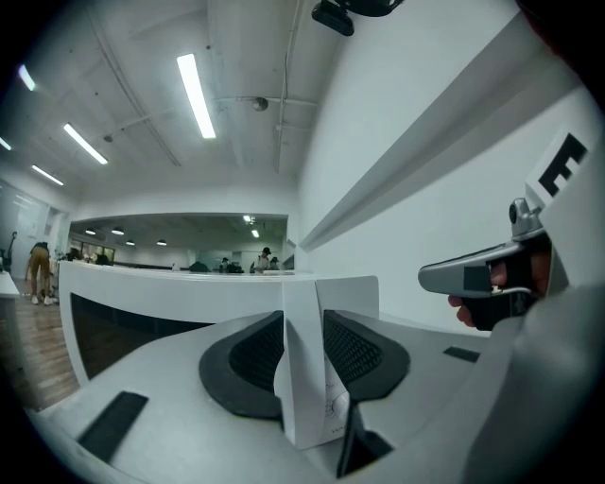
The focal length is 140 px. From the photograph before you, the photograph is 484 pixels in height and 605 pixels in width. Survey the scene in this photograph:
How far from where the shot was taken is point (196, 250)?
3.67m

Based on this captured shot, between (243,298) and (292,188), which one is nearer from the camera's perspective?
(243,298)

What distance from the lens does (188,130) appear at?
1.72 m

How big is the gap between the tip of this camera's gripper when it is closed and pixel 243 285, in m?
0.07

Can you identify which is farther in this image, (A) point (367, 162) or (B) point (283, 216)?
(B) point (283, 216)

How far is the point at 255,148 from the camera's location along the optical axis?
7.698 ft

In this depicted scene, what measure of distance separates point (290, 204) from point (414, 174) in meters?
2.46

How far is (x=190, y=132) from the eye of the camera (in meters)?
1.77

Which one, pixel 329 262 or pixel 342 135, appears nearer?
pixel 342 135

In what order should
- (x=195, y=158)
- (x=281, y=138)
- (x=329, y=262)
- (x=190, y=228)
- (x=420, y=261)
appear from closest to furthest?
(x=420, y=261)
(x=329, y=262)
(x=281, y=138)
(x=195, y=158)
(x=190, y=228)

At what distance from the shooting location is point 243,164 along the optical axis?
2662 mm

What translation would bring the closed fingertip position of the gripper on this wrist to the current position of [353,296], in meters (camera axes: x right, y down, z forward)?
(0.042, 0.004, 0.028)

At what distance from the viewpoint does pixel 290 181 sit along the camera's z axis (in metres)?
2.91

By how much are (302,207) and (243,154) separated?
164.6cm

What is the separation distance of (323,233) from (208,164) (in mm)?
3029

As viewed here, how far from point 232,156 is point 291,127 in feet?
5.07

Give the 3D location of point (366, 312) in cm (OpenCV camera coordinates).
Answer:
(6.8, 7.8, 13.9)

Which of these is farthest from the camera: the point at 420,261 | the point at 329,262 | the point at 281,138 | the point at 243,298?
the point at 281,138

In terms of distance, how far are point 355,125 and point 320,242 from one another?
54.20 inches

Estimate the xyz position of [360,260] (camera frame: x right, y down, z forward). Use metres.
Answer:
(0.405, 0.139, 0.980)

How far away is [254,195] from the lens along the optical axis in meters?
2.71

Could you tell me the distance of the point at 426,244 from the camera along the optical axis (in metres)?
0.49

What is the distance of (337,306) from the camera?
0.430 feet

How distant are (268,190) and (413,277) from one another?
9.241 feet

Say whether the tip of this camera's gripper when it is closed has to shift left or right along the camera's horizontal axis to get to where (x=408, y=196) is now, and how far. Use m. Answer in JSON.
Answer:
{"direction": "right", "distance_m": 0.487}

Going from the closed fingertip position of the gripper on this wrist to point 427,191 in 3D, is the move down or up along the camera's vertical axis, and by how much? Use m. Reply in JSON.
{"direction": "up", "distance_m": 0.261}

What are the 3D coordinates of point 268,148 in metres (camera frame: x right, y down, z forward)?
(-0.659, -1.735, 2.375)
